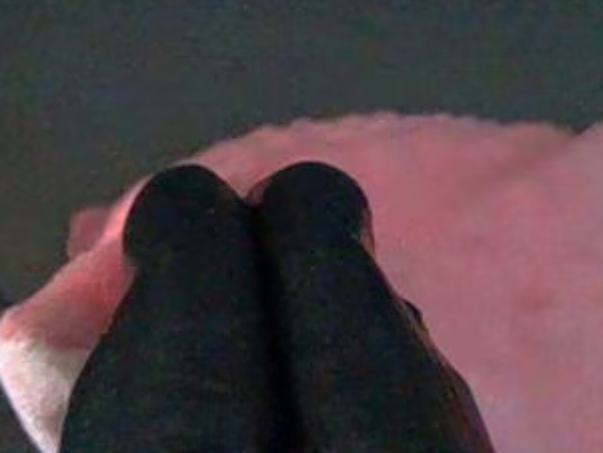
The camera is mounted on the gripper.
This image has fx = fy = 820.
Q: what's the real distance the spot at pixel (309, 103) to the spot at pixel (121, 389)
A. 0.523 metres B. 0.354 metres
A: B
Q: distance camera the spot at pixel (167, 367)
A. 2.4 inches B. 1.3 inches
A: A
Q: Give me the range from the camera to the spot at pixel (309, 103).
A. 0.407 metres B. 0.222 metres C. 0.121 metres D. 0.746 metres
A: A
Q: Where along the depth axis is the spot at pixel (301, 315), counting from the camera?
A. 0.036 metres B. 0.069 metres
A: B
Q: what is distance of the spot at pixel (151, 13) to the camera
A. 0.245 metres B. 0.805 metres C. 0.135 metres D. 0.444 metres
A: D
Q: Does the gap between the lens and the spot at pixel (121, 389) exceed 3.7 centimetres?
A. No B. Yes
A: B
